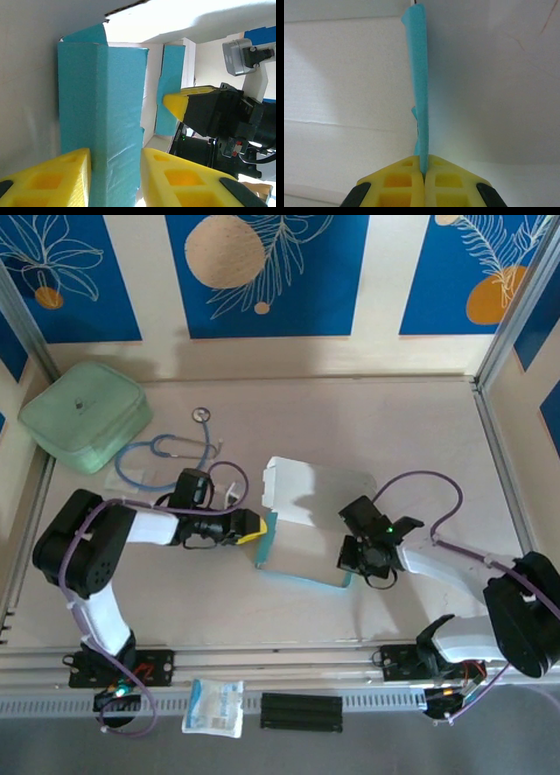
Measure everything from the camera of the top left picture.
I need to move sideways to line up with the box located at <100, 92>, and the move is 0.7 cm left.
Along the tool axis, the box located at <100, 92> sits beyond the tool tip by 0.6 cm.
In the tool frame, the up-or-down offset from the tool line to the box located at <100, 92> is 3.2 cm up.
